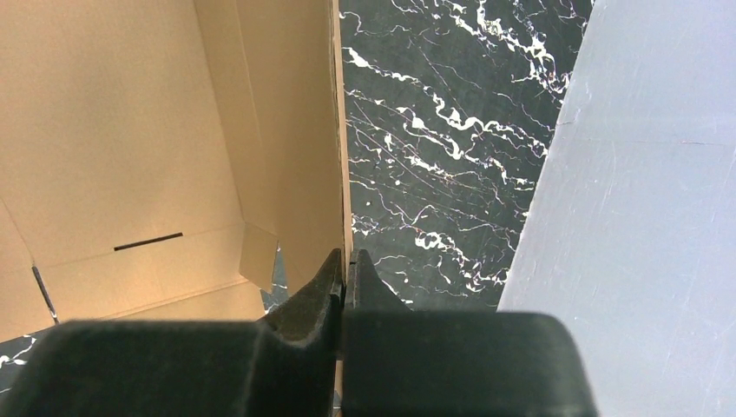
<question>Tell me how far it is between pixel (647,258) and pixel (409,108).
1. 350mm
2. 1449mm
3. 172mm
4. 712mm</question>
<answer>1. 350mm</answer>
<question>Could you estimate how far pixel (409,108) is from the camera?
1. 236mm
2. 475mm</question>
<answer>2. 475mm</answer>
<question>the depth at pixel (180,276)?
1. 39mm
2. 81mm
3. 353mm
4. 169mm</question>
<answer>3. 353mm</answer>
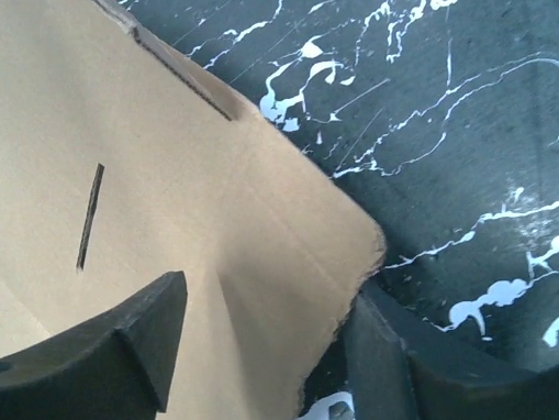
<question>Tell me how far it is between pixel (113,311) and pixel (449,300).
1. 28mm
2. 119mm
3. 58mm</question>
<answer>2. 119mm</answer>
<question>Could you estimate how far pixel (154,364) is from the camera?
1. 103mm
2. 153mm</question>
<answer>1. 103mm</answer>
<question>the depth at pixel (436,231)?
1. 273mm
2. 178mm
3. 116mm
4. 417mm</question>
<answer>2. 178mm</answer>
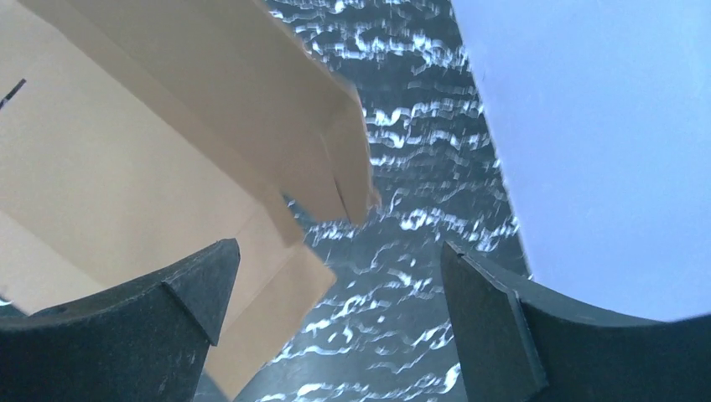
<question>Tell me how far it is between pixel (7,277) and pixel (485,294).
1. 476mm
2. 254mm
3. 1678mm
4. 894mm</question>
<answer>1. 476mm</answer>
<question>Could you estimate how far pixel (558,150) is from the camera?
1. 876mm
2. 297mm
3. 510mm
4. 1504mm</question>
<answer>3. 510mm</answer>
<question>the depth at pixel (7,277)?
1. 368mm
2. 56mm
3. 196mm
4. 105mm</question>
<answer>1. 368mm</answer>
